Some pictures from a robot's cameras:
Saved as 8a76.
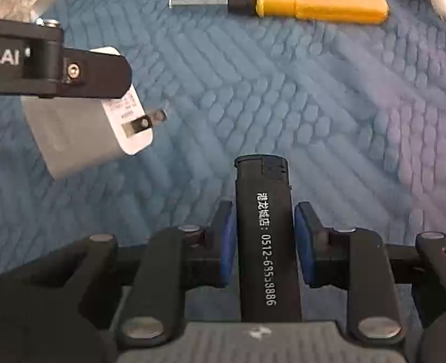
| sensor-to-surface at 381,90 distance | 225 mm |
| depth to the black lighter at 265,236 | 129 mm |
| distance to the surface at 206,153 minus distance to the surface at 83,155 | 47 mm |
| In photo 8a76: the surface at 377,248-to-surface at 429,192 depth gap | 108 mm |
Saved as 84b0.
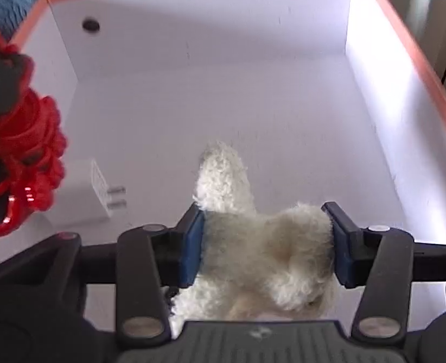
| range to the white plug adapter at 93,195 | 284 mm |
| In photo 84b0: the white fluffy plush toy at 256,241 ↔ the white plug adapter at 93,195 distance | 193 mm |
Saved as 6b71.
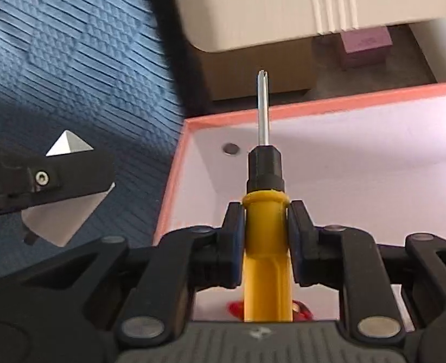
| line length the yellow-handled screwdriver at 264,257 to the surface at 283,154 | 332 mm |
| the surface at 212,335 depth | 60 mm |
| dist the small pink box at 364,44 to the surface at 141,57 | 951 mm |
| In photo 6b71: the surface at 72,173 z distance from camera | 143 mm |
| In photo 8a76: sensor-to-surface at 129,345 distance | 58 mm |
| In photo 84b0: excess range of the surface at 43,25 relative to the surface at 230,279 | 208 mm |
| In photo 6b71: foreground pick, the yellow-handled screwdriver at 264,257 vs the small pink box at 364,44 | the yellow-handled screwdriver |
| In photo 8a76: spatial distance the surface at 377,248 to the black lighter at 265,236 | 49 mm |
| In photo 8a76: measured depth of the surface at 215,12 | 279 mm |
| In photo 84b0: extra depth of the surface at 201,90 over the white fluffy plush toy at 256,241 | 266 mm |
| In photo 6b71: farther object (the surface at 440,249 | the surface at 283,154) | the surface at 283,154 |
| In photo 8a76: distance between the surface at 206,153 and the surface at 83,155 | 72 mm |
